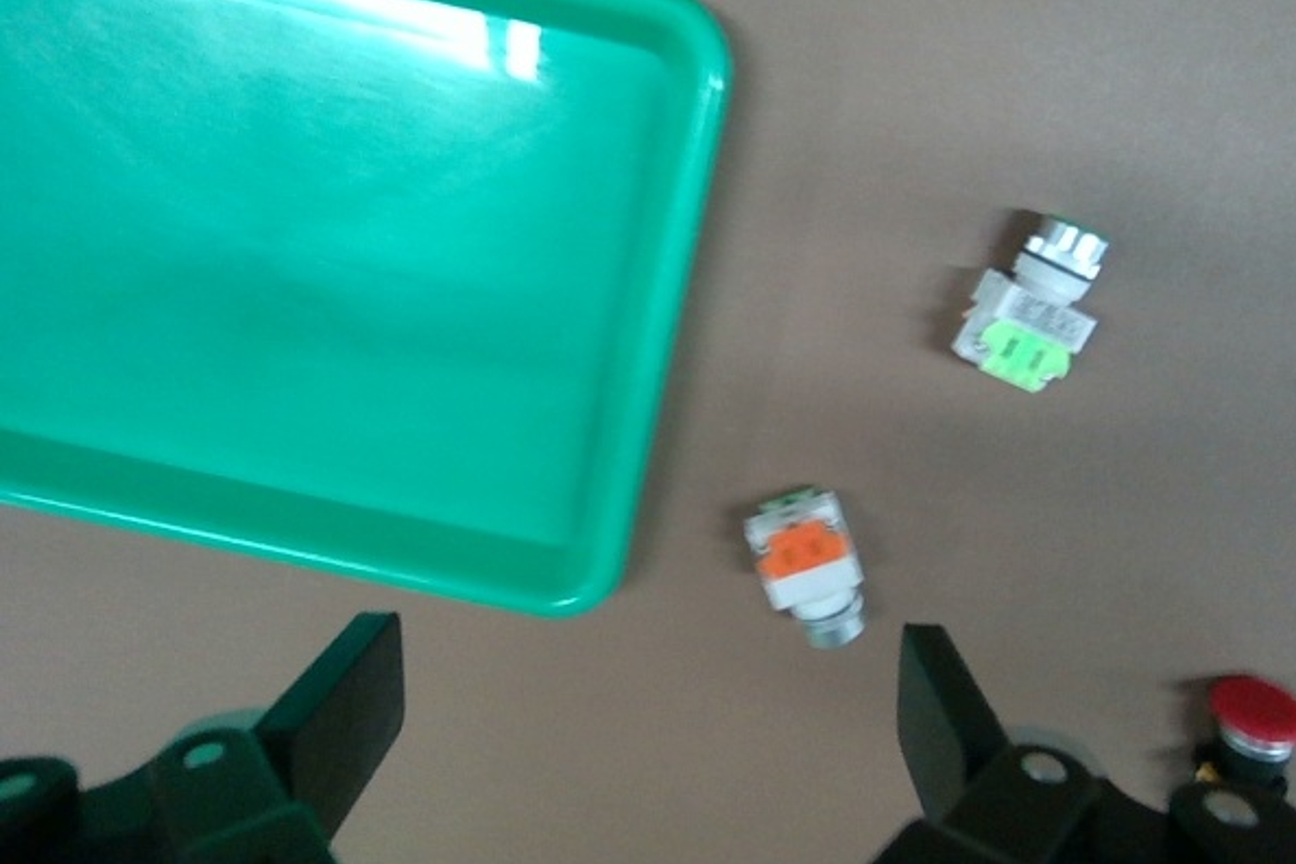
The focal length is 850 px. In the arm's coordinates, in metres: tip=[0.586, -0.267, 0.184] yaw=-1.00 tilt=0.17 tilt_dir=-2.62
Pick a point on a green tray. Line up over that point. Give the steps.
Green tray: pixel (330, 254)
Going straight down, the gripper lands at: (683, 383)
Error right in the picture ≈ -0.139 m
Error up in the picture ≈ 0.057 m
Picture right, in the arm's axes = (cos(yaw), sin(yaw)) = (cos(-1.00), sin(-1.00)) = (0.540, -0.841)
Picture up, in the arm's axes = (-sin(yaw), cos(yaw)) = (0.841, 0.540)
Move = error right × picture right + error up × picture up = -0.139 × (0.540, -0.841) + 0.057 × (0.841, 0.540) = (-0.027, 0.148) m
Target = tip + move = (0.586, -0.267) + (-0.027, 0.148) = (0.559, -0.119) m
Length of the move = √((-0.027)² + 0.148²) = 0.150 m
Already lined up (within 0.02 m)? 0.150 ≥ 0.02, so no
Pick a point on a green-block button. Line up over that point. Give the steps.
Green-block button: pixel (1033, 326)
Going straight down, the gripper lands at: (683, 383)
Error right in the picture ≈ 0.130 m
Error up in the picture ≈ 0.029 m
Picture right, in the arm's axes = (cos(yaw), sin(yaw)) = (cos(-1.00), sin(-1.00)) = (0.540, -0.841)
Picture up, in the arm's axes = (-sin(yaw), cos(yaw)) = (0.841, 0.540)
Move = error right × picture right + error up × picture up = 0.130 × (0.540, -0.841) + 0.029 × (0.841, 0.540) = (0.095, -0.094) m
Target = tip + move = (0.586, -0.267) + (0.095, -0.094) = (0.681, -0.361) m
Length of the move = √(0.095² + (-0.094)²) = 0.134 m
Already lined up (within 0.02 m)? 0.134 ≥ 0.02, so no
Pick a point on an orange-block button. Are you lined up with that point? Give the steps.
Orange-block button: pixel (804, 561)
Going straight down, the gripper lands at: (683, 383)
Error right in the picture ≈ 0.048 m
Error up in the picture ≈ -0.069 m
Picture right, in the arm's axes = (cos(yaw), sin(yaw)) = (cos(-1.00), sin(-1.00)) = (0.540, -0.841)
Picture up, in the arm's axes = (-sin(yaw), cos(yaw)) = (0.841, 0.540)
Move = error right × picture right + error up × picture up = 0.048 × (0.540, -0.841) + (-0.069) × (0.841, 0.540) = (-0.032, -0.078) m
Target = tip + move = (0.586, -0.267) + (-0.032, -0.078) = (0.554, -0.345) m
Length of the move = √((-0.032)² + (-0.078)²) = 0.084 m
Lined up (within 0.02 m)? 0.084 ≥ 0.02, so no
